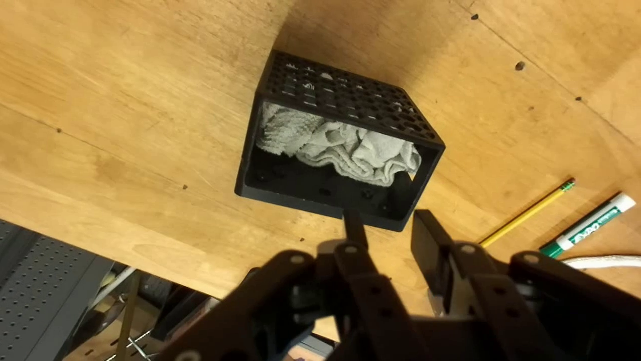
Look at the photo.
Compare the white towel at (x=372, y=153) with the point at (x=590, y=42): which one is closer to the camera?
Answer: the white towel at (x=372, y=153)
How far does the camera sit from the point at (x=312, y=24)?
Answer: 33.6 centimetres
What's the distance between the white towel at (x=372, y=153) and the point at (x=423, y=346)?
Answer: 22.6 centimetres
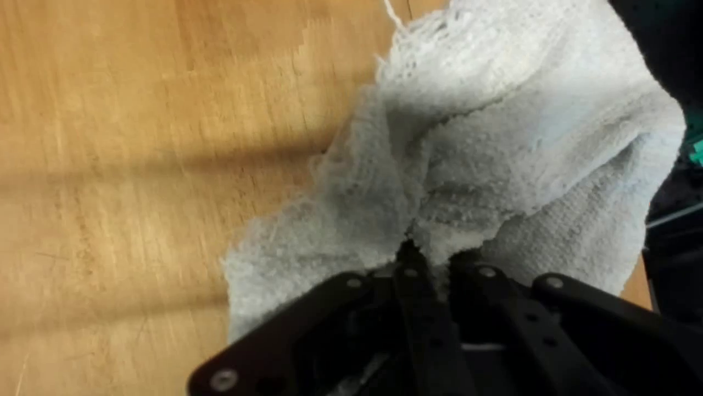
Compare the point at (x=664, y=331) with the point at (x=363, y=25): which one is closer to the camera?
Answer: the point at (x=664, y=331)
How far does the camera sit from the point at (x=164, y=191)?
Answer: 25.4 centimetres
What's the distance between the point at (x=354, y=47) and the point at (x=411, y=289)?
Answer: 20.4 centimetres
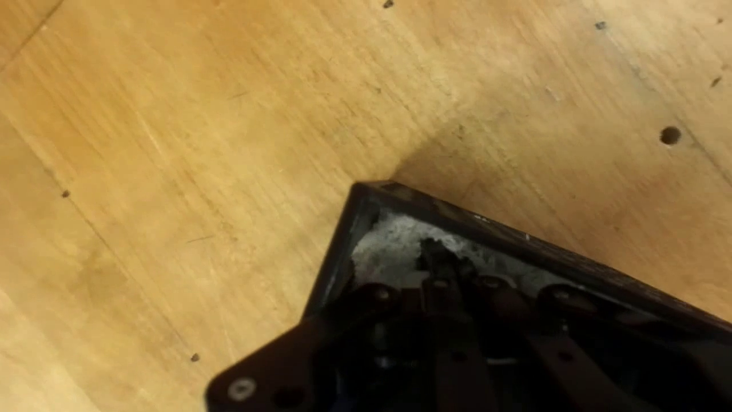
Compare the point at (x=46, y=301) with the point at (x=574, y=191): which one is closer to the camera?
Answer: the point at (x=574, y=191)
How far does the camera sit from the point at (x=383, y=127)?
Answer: 24.2 centimetres
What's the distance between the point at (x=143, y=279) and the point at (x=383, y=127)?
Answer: 18.0 centimetres
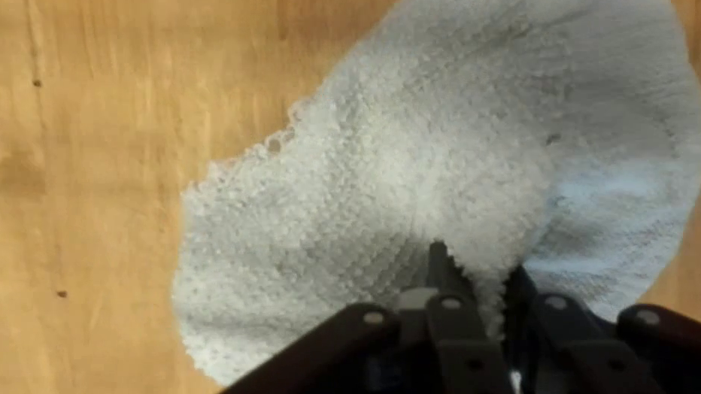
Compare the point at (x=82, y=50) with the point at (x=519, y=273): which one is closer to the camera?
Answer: the point at (x=519, y=273)
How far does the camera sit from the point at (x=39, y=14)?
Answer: 34.0 centimetres
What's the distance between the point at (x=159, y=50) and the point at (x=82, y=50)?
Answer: 4.8 centimetres
